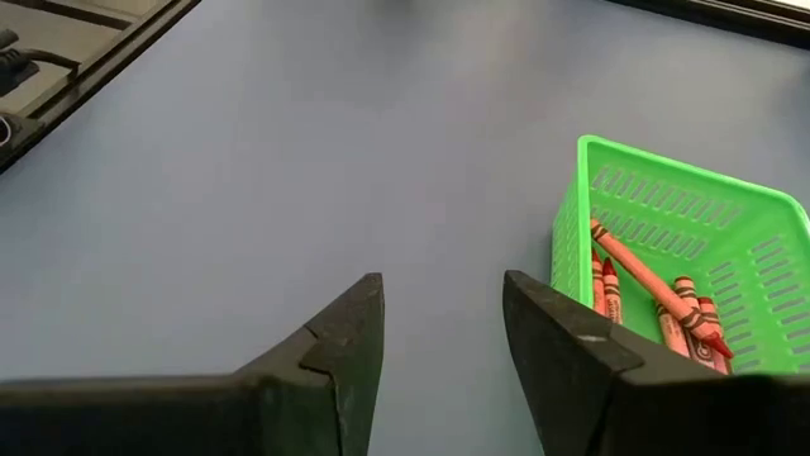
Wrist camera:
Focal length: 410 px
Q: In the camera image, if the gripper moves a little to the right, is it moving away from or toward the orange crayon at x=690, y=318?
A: toward
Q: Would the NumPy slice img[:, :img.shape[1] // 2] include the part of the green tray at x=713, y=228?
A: no
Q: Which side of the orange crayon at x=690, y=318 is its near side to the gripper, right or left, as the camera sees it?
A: left
